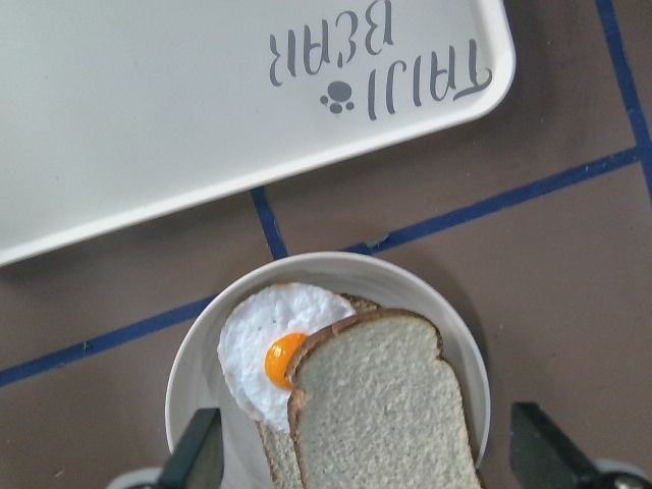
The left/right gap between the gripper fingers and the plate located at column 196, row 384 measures 0.094 m to the left.
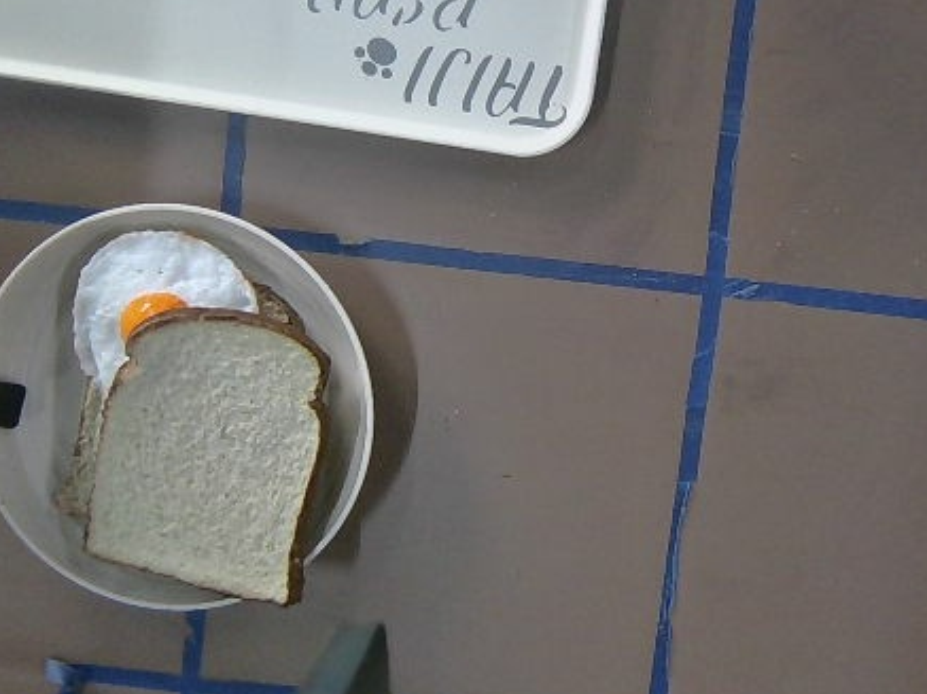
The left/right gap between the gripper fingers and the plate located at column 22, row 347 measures 0.297 m to the left.
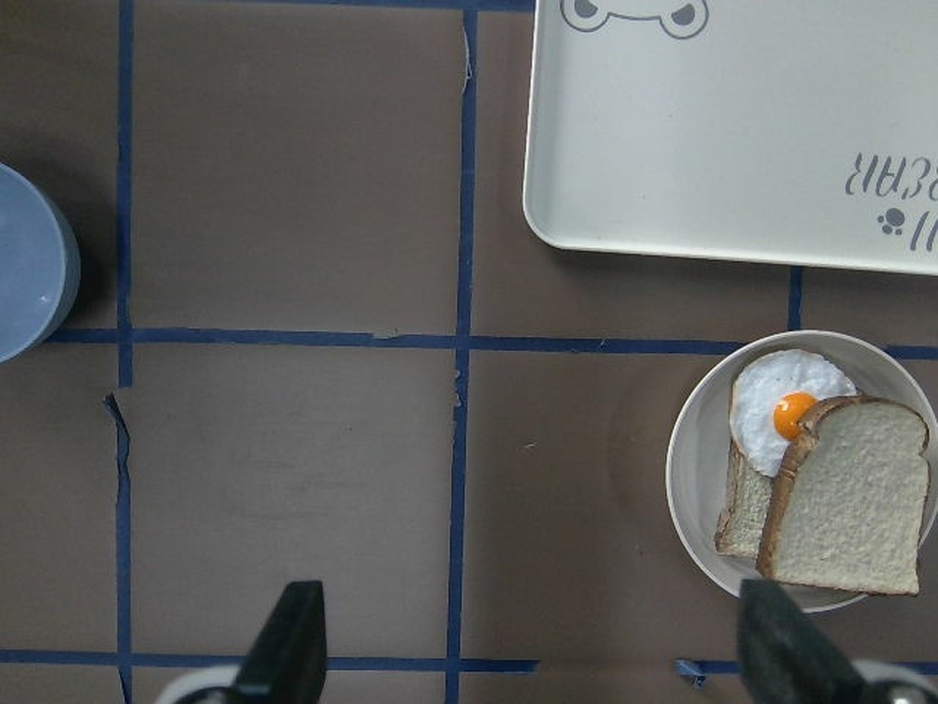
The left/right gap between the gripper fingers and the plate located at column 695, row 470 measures 0.144 m to the right.
